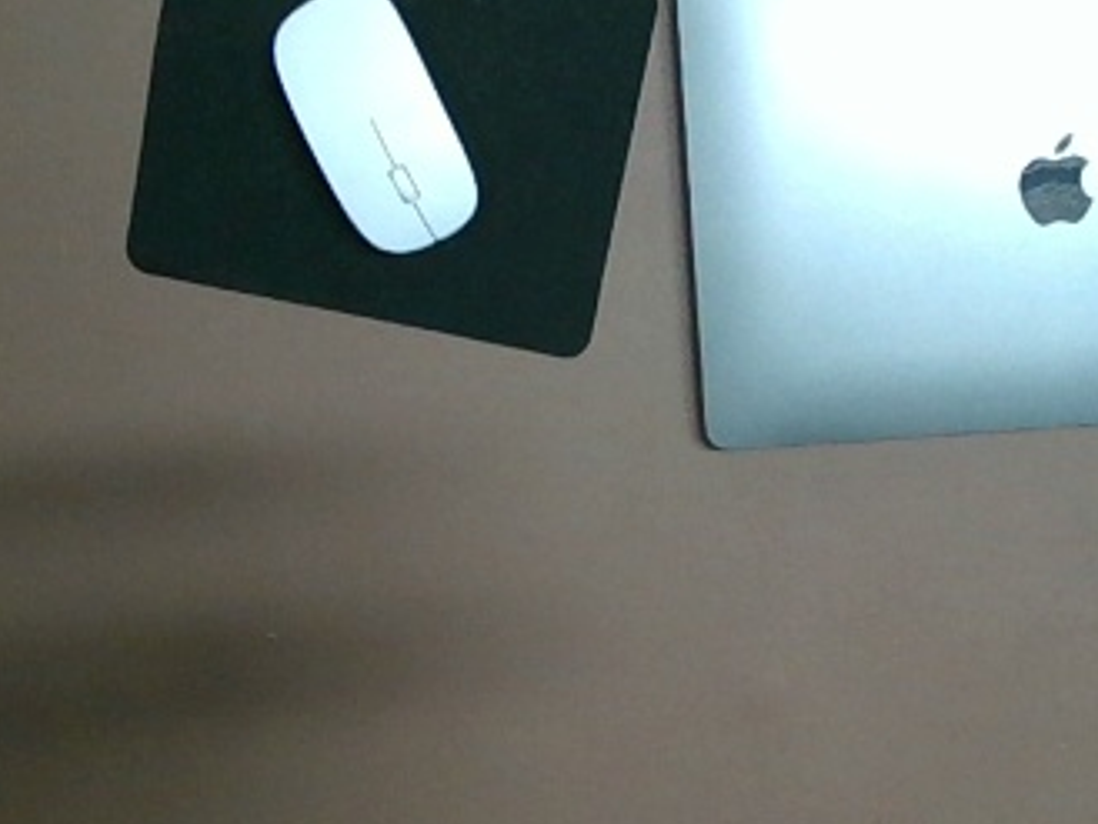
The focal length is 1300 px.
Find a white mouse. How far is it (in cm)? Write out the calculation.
Location: (365, 105)
Opposite edges: (312, 152), (434, 91)
Span in the image = sqrt((434 - 312)**2 + (152 - 91)**2) = 136 px
Actual span ~ 5.6 cm
Depth = focal length * actual span / span in the image = 1300 * 5.6 / 136 = 53.5 cm
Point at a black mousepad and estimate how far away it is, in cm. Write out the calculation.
Location: (528, 45)
Opposite edges: (151, 79), (623, 173)
Span in the image = sqrt((623 - 151)**2 + (173 - 79)**2) = 481 px
Actual span ~ 20.5 cm
Depth = focal length * actual span / span in the image = 1300 * 20.5 / 481 = 55.4 cm
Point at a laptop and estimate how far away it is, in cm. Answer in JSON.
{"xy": [1056, 171], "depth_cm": 53.8}
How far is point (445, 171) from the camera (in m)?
0.54
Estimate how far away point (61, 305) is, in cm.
56.6
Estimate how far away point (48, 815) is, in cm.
60.3
